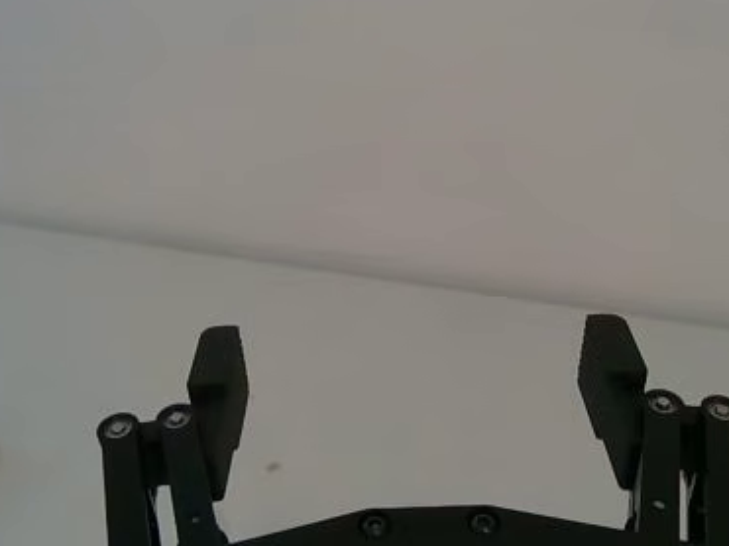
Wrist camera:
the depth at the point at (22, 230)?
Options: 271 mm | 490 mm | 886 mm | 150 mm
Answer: 490 mm
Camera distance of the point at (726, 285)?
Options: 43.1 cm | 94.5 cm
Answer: 43.1 cm
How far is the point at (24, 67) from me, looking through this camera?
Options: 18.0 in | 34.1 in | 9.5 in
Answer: 18.0 in
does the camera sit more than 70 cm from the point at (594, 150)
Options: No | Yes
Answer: No
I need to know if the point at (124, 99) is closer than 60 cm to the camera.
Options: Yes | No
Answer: Yes
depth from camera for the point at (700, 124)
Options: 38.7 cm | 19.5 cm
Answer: 38.7 cm
